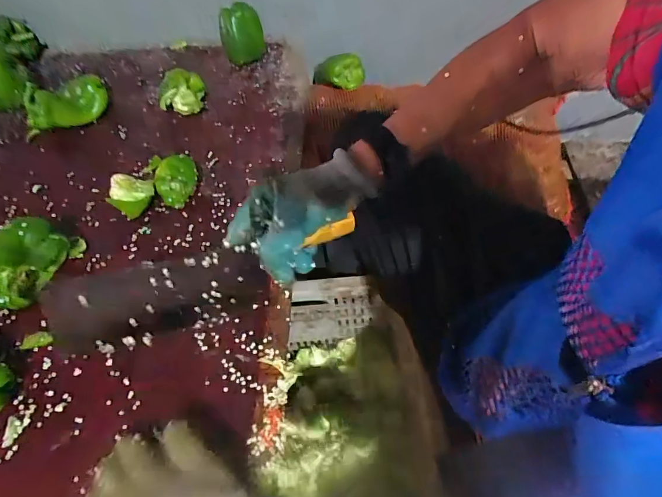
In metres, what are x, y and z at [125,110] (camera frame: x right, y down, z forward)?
(-0.351, -0.236, 0.683)

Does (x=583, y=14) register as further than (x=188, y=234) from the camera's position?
No

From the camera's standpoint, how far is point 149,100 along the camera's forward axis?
0.695 meters

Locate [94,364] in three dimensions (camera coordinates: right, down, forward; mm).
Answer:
(-264, 129, 450)

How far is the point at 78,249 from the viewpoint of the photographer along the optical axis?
53.4 centimetres

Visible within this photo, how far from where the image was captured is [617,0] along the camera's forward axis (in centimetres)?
28.8

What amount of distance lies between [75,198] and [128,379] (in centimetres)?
30.6

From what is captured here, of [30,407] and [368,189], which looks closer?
[368,189]

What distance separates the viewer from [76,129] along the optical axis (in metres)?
0.679

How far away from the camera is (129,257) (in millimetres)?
530

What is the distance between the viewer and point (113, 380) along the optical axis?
17.26 inches

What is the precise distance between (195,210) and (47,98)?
11.96 inches

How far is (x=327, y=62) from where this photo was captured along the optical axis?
799 millimetres

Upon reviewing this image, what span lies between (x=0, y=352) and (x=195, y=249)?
24.2 cm

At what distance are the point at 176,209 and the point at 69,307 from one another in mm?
178

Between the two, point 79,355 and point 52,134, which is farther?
point 52,134

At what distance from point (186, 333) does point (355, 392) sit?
33.9cm

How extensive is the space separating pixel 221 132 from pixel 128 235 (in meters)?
0.240

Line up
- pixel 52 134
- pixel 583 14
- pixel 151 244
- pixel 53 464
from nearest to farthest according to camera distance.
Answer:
pixel 583 14
pixel 53 464
pixel 151 244
pixel 52 134

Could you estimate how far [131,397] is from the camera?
0.429 meters

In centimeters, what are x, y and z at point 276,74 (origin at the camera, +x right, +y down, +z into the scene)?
(-10.0, -32.0, 72.9)

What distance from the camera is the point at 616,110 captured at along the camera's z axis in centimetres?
40.1

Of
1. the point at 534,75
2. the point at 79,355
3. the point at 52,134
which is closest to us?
the point at 534,75
